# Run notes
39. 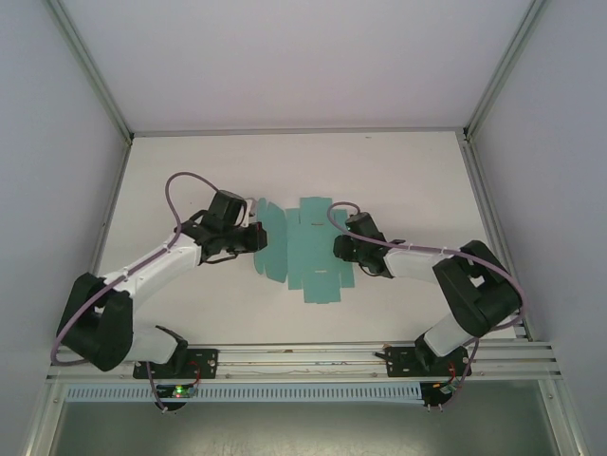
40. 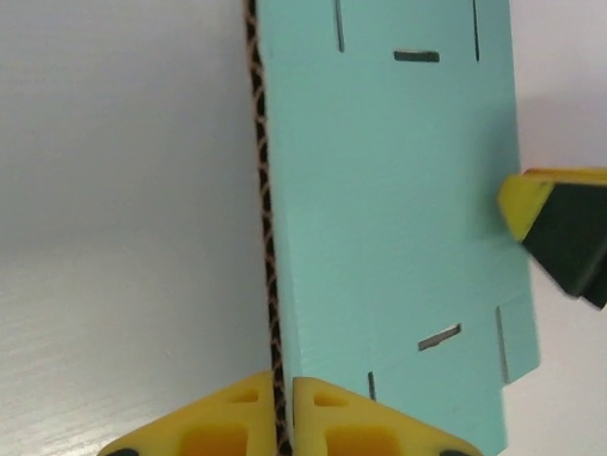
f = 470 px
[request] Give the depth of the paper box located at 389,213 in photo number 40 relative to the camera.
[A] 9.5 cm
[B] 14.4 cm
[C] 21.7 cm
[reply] C
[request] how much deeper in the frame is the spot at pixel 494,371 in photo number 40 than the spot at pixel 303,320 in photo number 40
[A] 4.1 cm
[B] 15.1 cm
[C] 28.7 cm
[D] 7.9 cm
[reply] D
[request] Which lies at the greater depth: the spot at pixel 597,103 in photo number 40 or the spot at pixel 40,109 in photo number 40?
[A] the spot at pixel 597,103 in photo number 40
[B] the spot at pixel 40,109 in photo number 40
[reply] A
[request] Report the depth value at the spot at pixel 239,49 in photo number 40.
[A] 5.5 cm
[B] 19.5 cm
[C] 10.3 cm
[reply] B
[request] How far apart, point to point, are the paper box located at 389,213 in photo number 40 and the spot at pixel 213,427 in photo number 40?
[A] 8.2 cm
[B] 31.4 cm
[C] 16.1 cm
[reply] C
